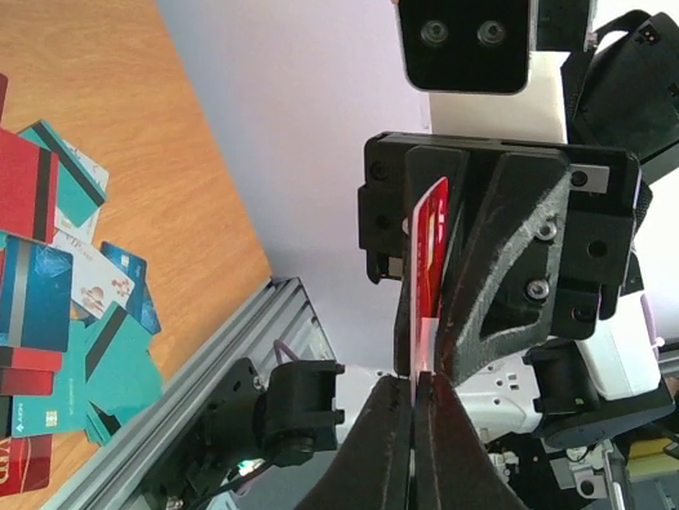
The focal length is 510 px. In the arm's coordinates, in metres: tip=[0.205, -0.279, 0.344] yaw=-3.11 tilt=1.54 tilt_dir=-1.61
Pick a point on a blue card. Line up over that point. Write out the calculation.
Blue card: pixel (35, 292)
Spot straight below the gripper: left of the image
Gap right in the image ≈ 0.041 m
Gap up in the image ≈ 0.232 m
Image right, in the arm's axes = (cos(yaw), sin(yaw)) = (cos(-3.11), sin(-3.11)) = (-1.000, -0.032)
Image up, in the arm's axes = (-sin(yaw), cos(yaw)) = (0.032, -1.000)
Move = gap right · image right + gap up · image up = 0.041 · (-1.000, -0.032) + 0.232 · (0.032, -1.000) = (-0.034, -0.233) m
New position = tip + move = (0.205, -0.279) + (-0.034, -0.233) = (0.171, -0.512) m
Length of the move = √((-0.034)² + (-0.233)²) = 0.235 m
Lined up before moving (within 0.02 m)? 0.235 ≥ 0.02, so no
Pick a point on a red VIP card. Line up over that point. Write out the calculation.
Red VIP card: pixel (23, 456)
Spot straight below the gripper: left of the image
Gap right in the image ≈ 0.118 m
Gap up in the image ≈ 0.146 m
Image right, in the arm's axes = (cos(yaw), sin(yaw)) = (cos(-3.11), sin(-3.11)) = (-1.000, -0.032)
Image up, in the arm's axes = (-sin(yaw), cos(yaw)) = (0.032, -1.000)
Move = gap right · image right + gap up · image up = 0.118 · (-1.000, -0.032) + 0.146 · (0.032, -1.000) = (-0.113, -0.150) m
New position = tip + move = (0.205, -0.279) + (-0.113, -0.150) = (0.092, -0.429) m
Length of the move = √((-0.113)² + (-0.150)²) = 0.188 m
Lined up before moving (within 0.02 m)? 0.188 ≥ 0.02, so no
